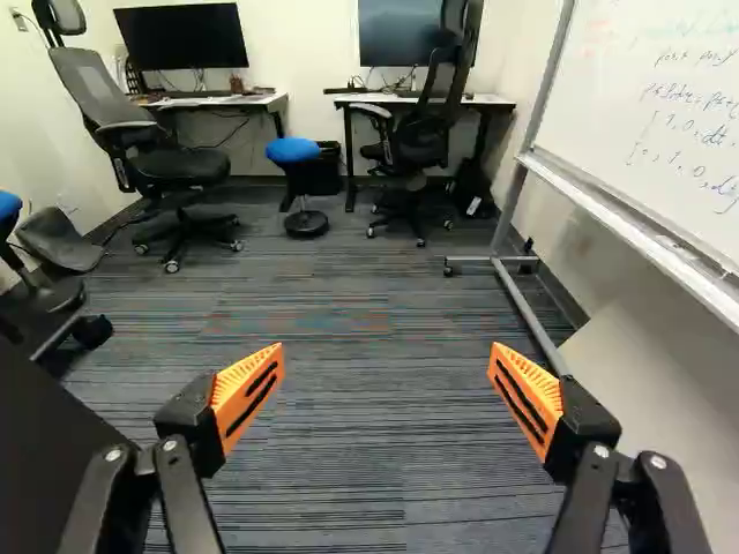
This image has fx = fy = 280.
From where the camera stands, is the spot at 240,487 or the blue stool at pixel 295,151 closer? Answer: The spot at 240,487
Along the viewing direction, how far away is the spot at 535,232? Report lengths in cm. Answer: Roughly 168 centimeters
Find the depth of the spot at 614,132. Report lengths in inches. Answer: Roughly 30 inches
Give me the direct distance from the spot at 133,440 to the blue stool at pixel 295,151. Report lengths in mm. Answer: Roughly 1517 millimeters
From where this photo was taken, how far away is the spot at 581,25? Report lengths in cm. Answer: Roughly 88 centimeters
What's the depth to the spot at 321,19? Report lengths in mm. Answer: Roughly 1932 millimeters
